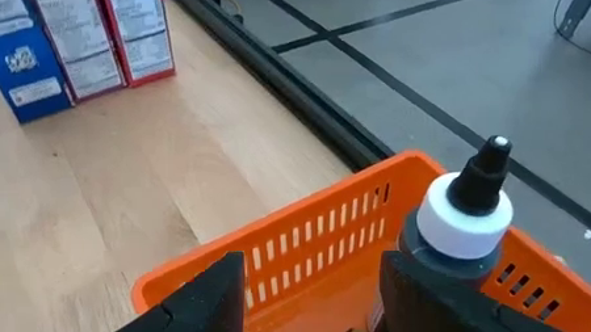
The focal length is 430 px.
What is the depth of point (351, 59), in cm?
199.2
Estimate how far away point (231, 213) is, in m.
0.261
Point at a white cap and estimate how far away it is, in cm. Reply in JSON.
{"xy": [465, 236], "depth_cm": 13.2}
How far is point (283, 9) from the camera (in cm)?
234.4
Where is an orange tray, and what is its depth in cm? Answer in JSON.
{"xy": [313, 246], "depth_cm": 20.8}
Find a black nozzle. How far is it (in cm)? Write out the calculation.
Position in the image: (476, 185)
Edges: (462, 210), (511, 144)
Apparent size = sqrt((511 - 462)^2 + (210 - 144)^2) = 82 px
Real size ≈ 2.5 cm
Distance from the camera = focal length * real size / apparent size = 430 * 2.5 / 82 = 13.1 cm
